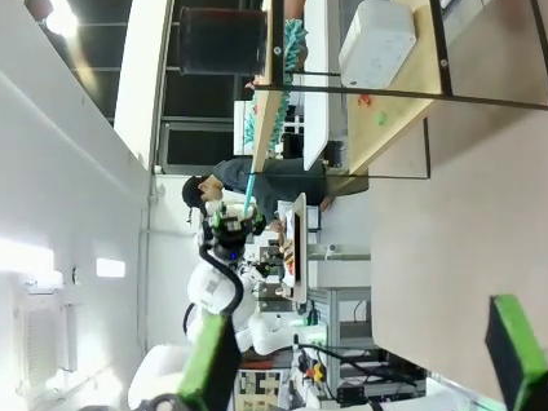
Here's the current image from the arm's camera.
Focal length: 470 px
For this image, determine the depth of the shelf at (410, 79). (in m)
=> 0.54
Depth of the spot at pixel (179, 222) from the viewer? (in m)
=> 5.77
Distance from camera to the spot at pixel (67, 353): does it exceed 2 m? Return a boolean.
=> true
